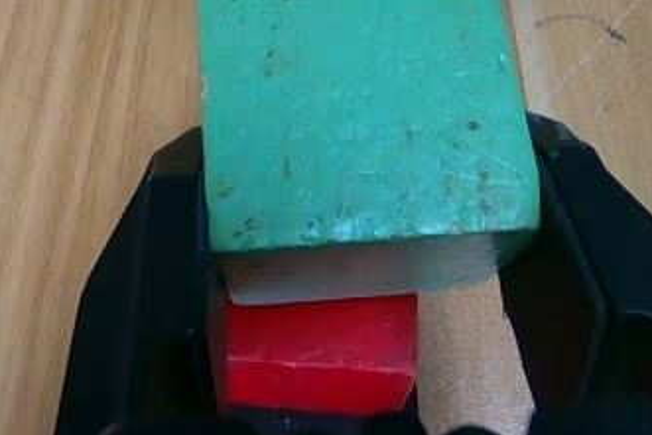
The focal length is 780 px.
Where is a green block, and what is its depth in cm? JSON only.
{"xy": [367, 99], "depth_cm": 9.6}
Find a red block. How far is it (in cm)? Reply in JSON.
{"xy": [318, 351], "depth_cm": 12.6}
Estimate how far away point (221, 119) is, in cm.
9.6
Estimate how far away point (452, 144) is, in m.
0.09
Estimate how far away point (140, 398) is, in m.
0.07
